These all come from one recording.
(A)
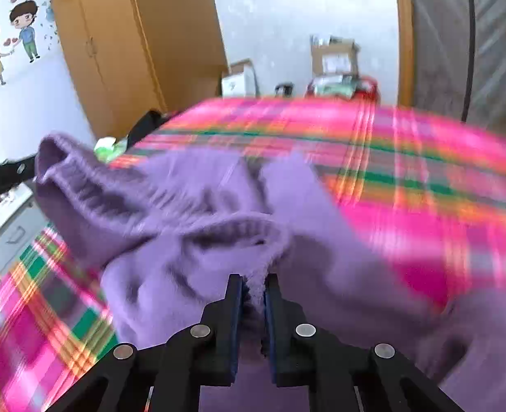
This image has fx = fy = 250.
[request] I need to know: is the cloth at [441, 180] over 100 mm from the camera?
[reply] yep
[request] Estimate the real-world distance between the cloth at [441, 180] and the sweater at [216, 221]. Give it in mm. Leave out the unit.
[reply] 273
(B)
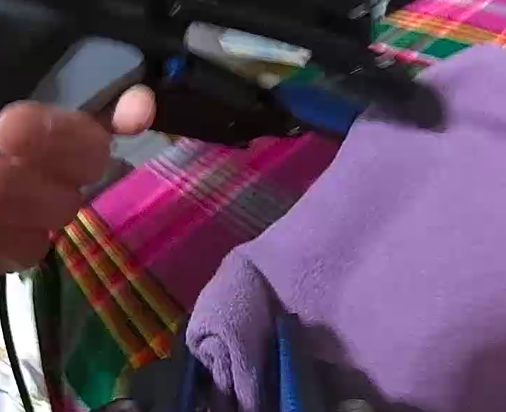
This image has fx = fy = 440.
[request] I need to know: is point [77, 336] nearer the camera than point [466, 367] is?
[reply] nope
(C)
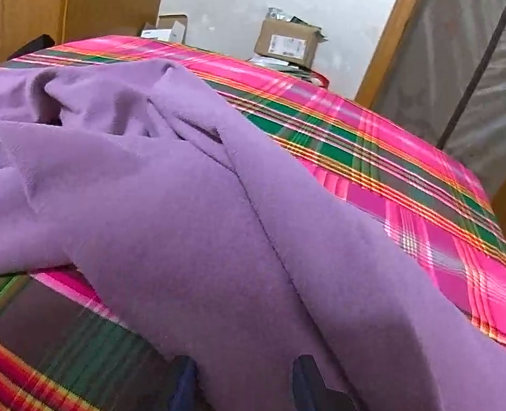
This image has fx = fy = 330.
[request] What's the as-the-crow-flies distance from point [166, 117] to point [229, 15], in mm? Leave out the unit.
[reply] 1275
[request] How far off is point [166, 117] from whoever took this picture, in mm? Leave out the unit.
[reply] 213
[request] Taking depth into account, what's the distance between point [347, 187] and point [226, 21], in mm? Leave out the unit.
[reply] 1269
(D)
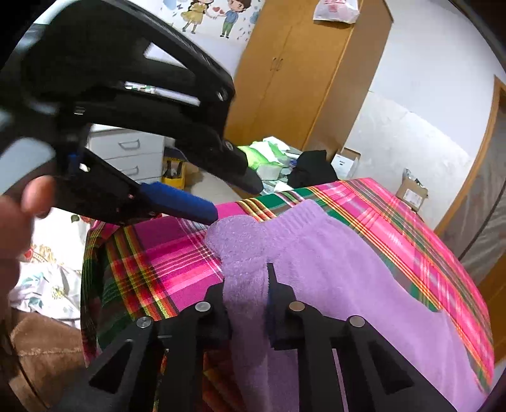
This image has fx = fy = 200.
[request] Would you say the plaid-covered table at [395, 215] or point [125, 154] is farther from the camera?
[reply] point [125, 154]
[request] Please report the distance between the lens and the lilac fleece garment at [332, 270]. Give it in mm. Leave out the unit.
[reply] 134
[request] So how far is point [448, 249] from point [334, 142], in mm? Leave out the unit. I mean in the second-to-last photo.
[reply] 165
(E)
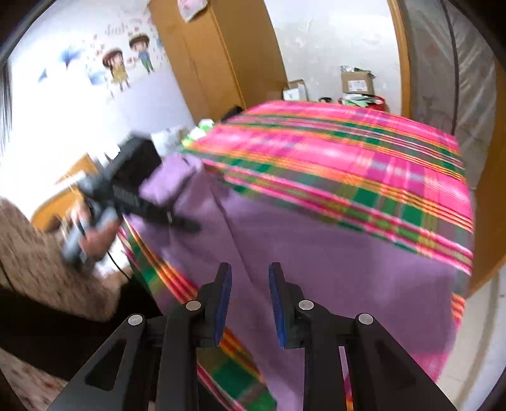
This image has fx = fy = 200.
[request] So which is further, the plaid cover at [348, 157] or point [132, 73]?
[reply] point [132, 73]
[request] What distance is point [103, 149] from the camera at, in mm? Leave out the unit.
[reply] 1260
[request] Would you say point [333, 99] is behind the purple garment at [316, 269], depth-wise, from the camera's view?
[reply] yep
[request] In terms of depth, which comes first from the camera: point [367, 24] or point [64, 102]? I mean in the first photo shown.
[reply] point [367, 24]
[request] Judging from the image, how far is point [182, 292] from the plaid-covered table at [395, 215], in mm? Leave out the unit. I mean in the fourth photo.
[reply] 476
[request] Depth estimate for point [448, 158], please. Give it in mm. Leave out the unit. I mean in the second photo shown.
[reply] 149
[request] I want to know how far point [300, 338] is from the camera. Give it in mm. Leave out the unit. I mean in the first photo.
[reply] 69
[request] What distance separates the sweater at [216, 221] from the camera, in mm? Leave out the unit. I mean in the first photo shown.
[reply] 170
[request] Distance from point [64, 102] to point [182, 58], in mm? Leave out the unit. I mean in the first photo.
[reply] 891
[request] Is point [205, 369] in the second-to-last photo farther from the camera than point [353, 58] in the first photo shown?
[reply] nope
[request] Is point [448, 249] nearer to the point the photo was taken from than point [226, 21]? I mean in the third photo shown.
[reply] yep
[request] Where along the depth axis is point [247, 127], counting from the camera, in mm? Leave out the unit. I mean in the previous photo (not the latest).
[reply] 1283
